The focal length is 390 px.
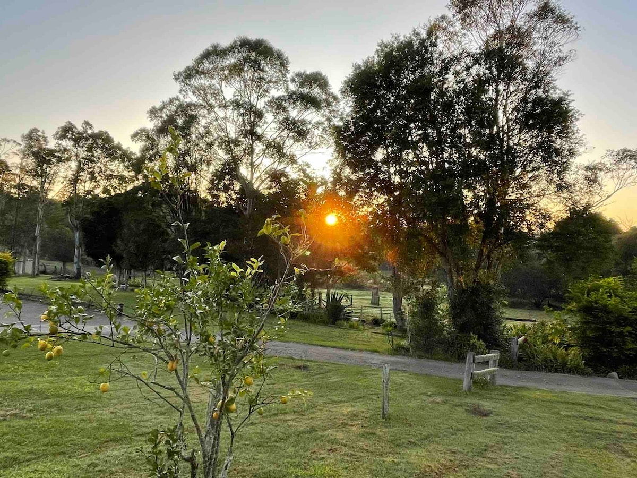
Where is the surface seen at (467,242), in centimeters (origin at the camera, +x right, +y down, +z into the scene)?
(548, 15, 1417)

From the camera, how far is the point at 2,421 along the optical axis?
510cm

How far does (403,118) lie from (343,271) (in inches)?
499

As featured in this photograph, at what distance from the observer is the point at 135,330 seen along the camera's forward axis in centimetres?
256

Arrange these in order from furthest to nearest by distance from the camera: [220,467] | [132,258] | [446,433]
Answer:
[132,258]
[446,433]
[220,467]

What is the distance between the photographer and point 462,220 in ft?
41.7

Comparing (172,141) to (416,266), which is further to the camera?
(416,266)

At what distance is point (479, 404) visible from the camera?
735cm

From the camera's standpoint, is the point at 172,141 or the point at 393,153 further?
the point at 393,153

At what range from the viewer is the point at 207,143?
79.9ft

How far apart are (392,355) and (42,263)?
5563 centimetres

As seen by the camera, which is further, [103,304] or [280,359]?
[280,359]

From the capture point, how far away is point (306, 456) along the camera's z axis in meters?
4.75

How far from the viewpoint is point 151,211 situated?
1057 inches

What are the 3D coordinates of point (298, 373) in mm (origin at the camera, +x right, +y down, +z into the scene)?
(-473, 3115, 8938)

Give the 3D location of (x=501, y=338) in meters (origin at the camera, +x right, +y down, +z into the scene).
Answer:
(6.07, 3.28, 12.78)

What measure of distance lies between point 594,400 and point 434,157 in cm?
867

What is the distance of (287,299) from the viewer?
8.38 feet

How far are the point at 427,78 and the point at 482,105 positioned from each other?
2.14 meters

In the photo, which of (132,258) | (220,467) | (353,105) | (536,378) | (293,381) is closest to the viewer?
(220,467)

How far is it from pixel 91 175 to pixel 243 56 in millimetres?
20192

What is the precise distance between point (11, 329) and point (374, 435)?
16.0 feet

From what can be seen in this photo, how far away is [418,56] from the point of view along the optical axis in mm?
14133
